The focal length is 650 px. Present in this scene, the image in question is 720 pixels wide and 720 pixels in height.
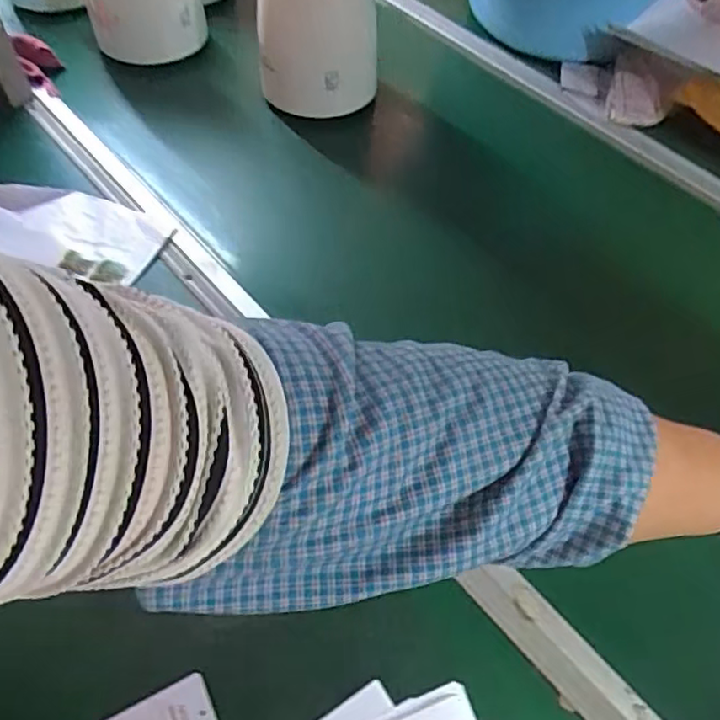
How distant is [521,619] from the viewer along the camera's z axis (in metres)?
0.471

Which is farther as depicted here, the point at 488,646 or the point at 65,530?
the point at 488,646

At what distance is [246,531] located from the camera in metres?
0.233

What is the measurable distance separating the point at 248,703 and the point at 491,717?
16.4 centimetres

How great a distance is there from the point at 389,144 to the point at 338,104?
0.152m

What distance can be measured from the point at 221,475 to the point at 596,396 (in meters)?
0.185

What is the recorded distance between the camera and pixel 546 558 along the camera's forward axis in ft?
1.038

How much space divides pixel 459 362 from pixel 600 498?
9.2 centimetres

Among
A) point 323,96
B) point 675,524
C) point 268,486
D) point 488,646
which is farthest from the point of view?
point 323,96

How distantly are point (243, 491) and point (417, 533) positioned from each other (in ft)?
0.318

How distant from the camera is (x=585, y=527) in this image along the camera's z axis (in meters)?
0.309

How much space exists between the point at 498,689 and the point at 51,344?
0.390 meters

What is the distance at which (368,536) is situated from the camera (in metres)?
0.258

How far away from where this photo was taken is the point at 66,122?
0.768 m

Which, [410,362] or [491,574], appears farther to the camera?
[491,574]

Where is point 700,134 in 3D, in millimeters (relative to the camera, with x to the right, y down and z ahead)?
(407, -270, 766)

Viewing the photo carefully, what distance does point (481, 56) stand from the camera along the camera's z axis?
0.810m

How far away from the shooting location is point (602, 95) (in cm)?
80.4

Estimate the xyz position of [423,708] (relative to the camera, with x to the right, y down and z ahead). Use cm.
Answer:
(4.2, 23.4, 43.2)

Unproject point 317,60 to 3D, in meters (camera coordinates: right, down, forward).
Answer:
(-0.047, -0.337, 0.731)

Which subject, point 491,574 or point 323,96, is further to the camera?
point 323,96

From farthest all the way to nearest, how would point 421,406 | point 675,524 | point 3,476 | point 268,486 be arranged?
1. point 675,524
2. point 421,406
3. point 268,486
4. point 3,476

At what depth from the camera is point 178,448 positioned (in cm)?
20.8
